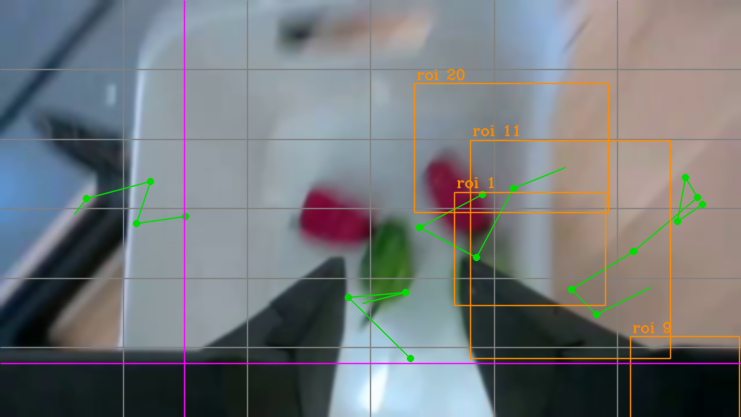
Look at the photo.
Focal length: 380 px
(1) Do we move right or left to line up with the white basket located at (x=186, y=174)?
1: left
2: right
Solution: 1: left
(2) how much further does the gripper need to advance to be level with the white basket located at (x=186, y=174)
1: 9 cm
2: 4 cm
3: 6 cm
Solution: 2: 4 cm
